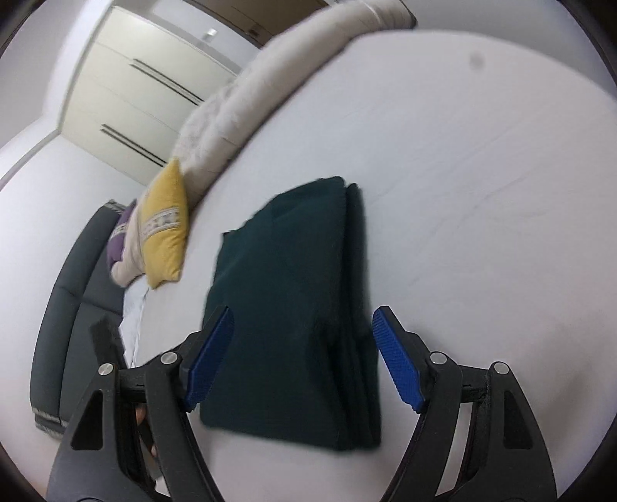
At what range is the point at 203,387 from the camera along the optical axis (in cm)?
6.4

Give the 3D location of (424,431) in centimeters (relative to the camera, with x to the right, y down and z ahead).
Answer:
(3.0, 4.5, 4.2)

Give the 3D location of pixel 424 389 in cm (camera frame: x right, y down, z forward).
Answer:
(3.6, 4.2, 5.8)

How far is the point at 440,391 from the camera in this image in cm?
5.3

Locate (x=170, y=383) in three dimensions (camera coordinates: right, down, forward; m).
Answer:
(-0.041, 0.039, 0.056)

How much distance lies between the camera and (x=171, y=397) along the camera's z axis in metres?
0.050

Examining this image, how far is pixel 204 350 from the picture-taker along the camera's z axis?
0.238ft

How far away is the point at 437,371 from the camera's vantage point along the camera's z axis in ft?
0.200

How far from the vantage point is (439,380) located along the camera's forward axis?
0.188 feet

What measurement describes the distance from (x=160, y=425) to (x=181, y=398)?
0.047 ft

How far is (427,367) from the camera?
6.5 cm

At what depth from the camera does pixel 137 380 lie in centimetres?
5.4

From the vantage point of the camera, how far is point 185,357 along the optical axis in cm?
6.7
